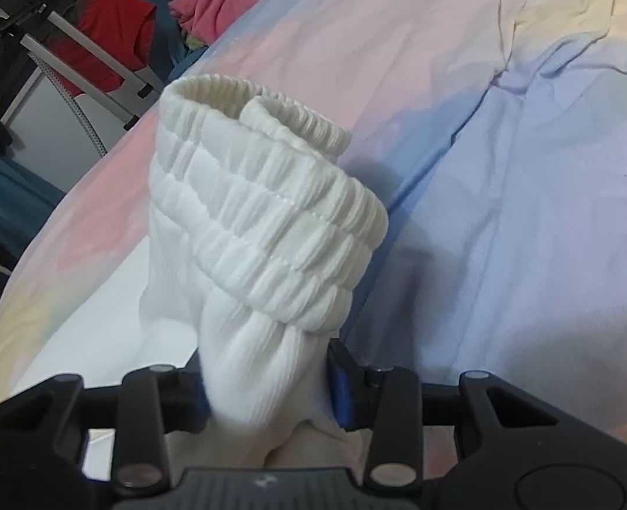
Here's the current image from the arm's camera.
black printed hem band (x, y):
Can't see any black printed hem band.
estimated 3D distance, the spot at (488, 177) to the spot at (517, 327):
0.077 m.
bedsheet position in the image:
(582, 147)
